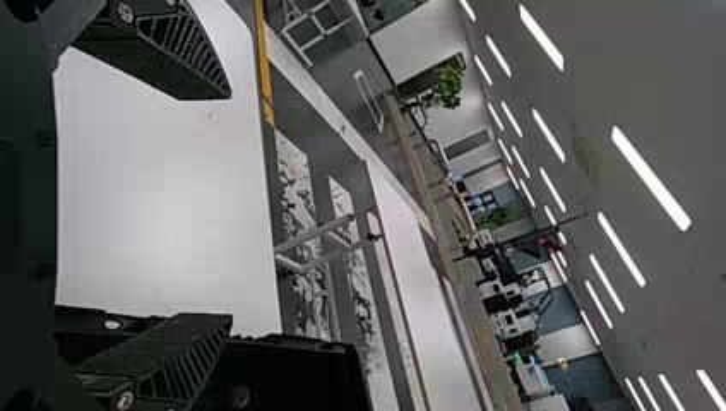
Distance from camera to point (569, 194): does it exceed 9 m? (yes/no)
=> No
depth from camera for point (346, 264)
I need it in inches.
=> 110.6
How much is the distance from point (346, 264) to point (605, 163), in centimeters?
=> 401.3
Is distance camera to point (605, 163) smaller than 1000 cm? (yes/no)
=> Yes
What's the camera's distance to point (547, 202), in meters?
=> 8.772
